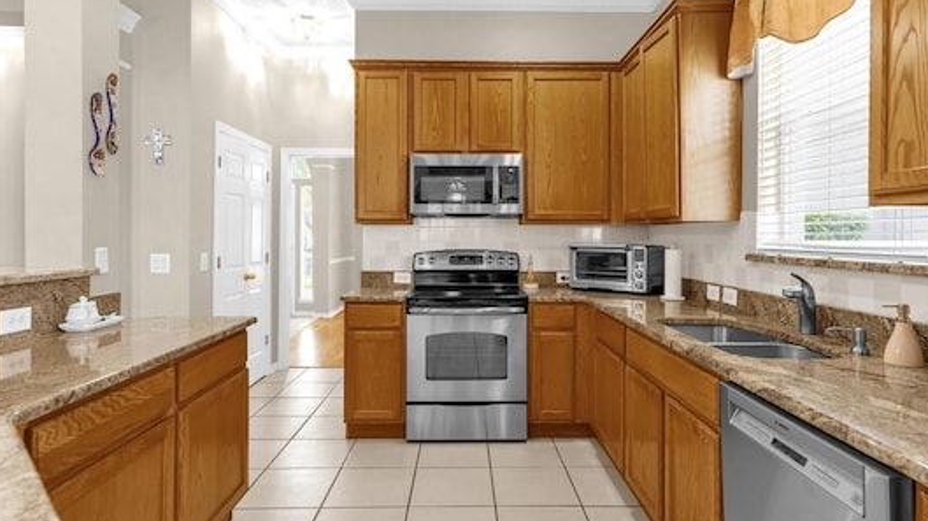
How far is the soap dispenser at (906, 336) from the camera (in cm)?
157.4
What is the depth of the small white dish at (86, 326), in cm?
206.6
